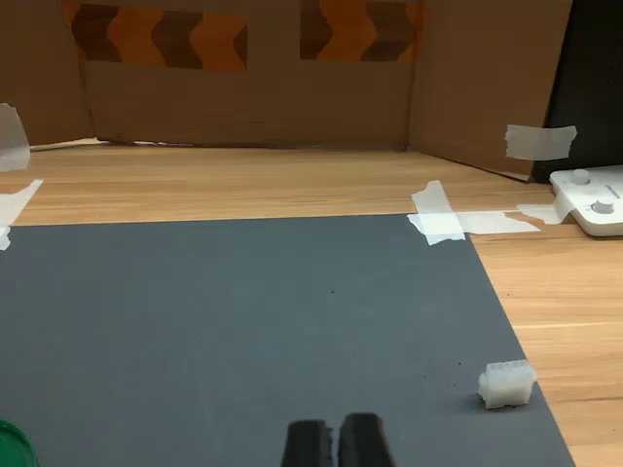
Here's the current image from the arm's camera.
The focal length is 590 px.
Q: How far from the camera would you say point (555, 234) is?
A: Around 46.5 cm
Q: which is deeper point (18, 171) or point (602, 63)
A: Point (18, 171)
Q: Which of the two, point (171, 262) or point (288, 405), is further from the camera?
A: Point (171, 262)
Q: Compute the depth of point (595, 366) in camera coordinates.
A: Around 35.7 cm
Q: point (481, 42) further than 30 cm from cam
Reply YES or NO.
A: YES
